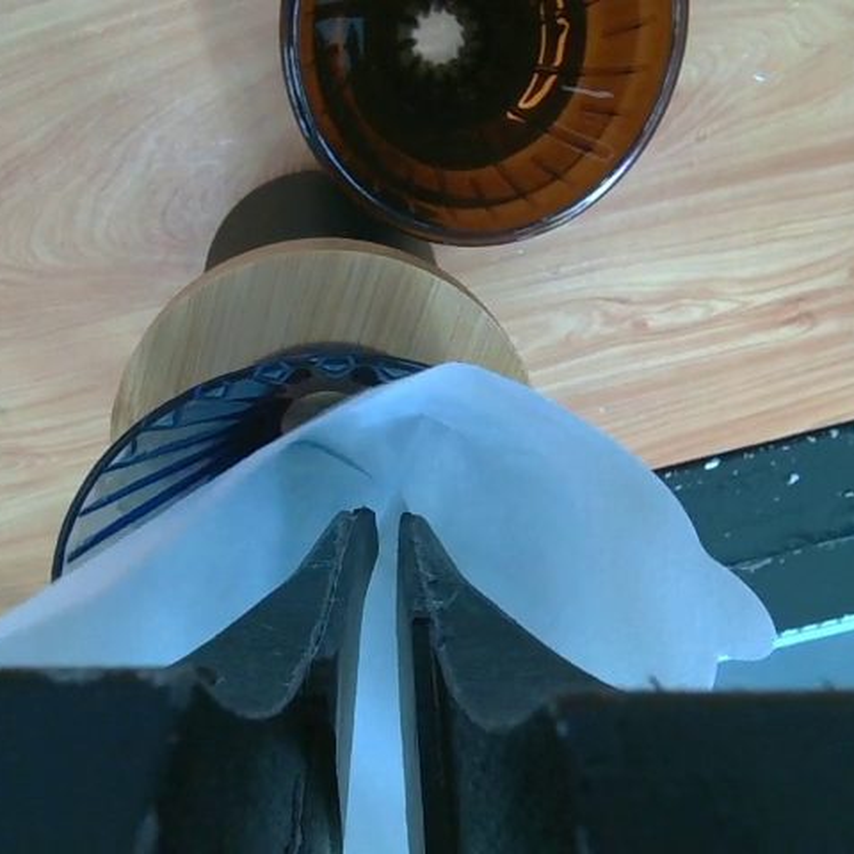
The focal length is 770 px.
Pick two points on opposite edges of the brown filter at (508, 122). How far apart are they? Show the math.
Real size ≈ 9.7 cm
Edge pixels: (299, 122), (657, 122)
Size in the image = 657 − 299 = 358 px
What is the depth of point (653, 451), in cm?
35.6
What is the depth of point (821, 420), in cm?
35.6
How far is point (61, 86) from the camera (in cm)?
26.6
